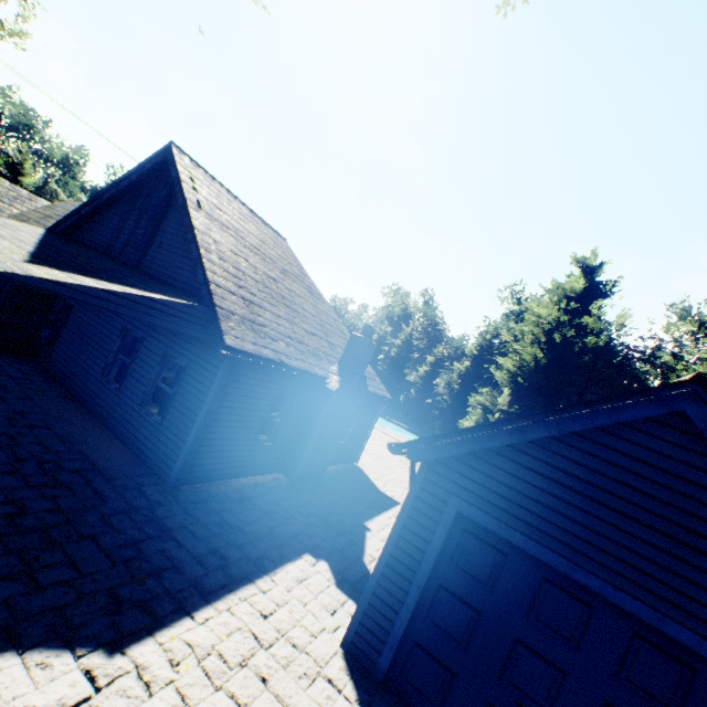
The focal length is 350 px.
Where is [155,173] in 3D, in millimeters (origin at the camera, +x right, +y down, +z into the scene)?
(-6065, -5491, 10812)

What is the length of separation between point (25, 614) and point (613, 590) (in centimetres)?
709

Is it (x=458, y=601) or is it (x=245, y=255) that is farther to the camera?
(x=245, y=255)

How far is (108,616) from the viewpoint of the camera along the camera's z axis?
14.8 ft

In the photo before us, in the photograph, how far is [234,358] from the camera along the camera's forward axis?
755 centimetres

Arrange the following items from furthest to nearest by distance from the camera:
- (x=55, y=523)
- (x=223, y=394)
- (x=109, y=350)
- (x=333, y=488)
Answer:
(x=333, y=488)
(x=109, y=350)
(x=223, y=394)
(x=55, y=523)

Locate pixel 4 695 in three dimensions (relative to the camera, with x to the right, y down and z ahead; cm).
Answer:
(-329, 323, 334)

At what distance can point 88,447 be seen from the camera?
802 centimetres

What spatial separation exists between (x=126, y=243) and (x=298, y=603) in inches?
425

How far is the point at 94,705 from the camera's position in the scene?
3566 mm

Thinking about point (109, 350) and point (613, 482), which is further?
point (109, 350)

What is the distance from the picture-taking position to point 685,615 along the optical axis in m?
4.16

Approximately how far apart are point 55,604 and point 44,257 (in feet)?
19.7

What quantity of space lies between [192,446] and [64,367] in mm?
6074

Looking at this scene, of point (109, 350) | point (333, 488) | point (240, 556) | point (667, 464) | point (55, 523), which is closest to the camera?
point (667, 464)

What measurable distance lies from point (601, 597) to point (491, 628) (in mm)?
1506

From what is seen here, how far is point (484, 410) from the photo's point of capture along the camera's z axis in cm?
3816

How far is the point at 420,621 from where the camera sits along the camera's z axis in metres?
5.34

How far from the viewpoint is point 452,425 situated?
1889 inches

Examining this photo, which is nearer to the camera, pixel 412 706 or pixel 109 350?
pixel 412 706

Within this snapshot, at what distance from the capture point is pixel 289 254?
1448cm

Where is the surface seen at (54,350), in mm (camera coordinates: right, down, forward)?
(-9437, -87, 11164)

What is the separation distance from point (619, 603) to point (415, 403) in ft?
153
